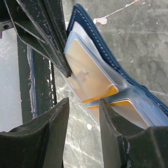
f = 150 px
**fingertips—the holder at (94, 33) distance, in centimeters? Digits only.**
6.7

